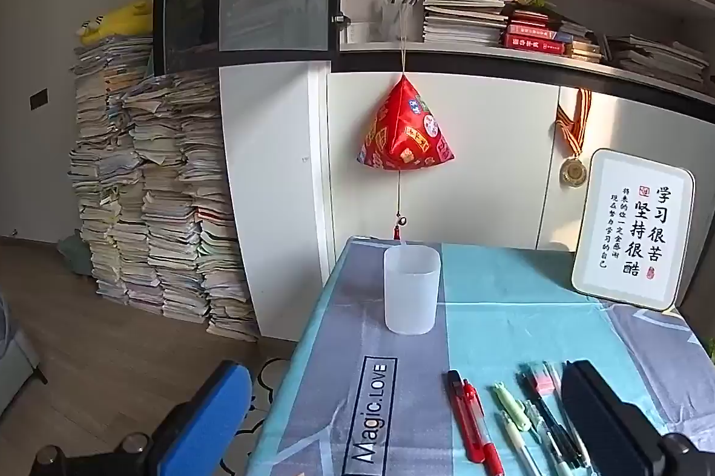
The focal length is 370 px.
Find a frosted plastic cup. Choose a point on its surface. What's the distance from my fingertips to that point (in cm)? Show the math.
Where the fingertips would meet: at (410, 354), depth ≈ 13.1 cm
Frosted plastic cup: at (416, 309), depth ≈ 45.2 cm
Forward = object depth − fingertip depth = 45.2 − 13.1 = 32.1 cm
Right of the fingertips ≈ 0.8 cm
Down from the fingertips ≈ 2.8 cm
Distance = √(forward² + right² + down²) = √(32.1² + 0.8² + 2.8²) = 32.2 cm
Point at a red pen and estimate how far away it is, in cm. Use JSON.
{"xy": [494, 464], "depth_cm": 30.0}
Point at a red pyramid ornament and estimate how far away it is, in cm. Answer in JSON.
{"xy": [403, 140], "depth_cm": 66.5}
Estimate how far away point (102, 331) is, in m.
1.09
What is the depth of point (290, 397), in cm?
36.7
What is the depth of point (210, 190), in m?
0.94
